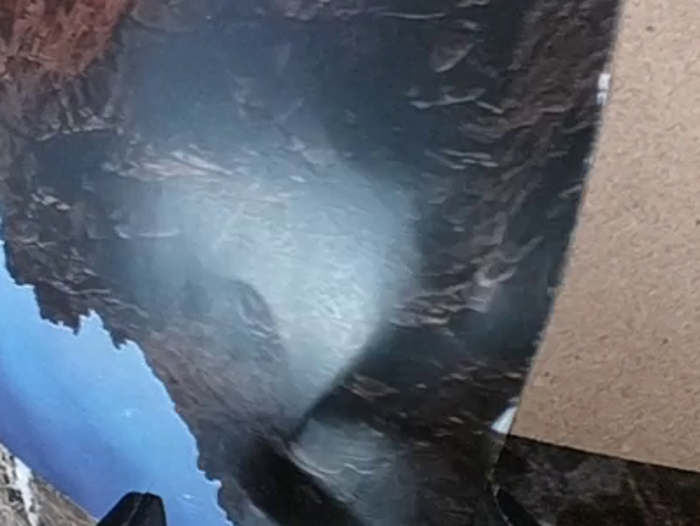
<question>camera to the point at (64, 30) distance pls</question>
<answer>Roughly 11.7 centimetres.</answer>
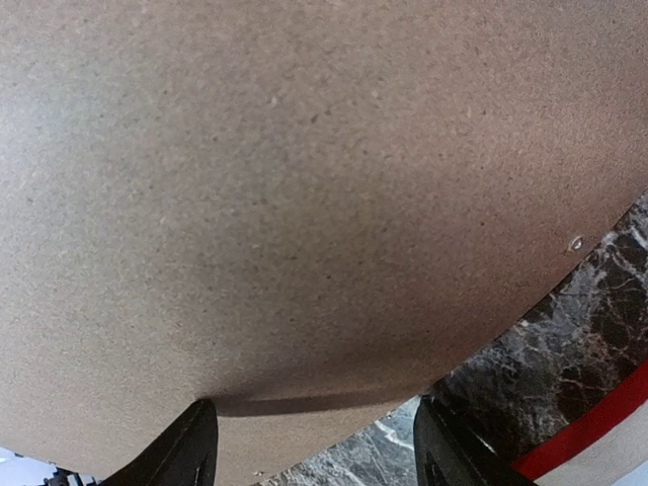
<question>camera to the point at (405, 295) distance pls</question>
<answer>Roughly 7.1 centimetres.</answer>
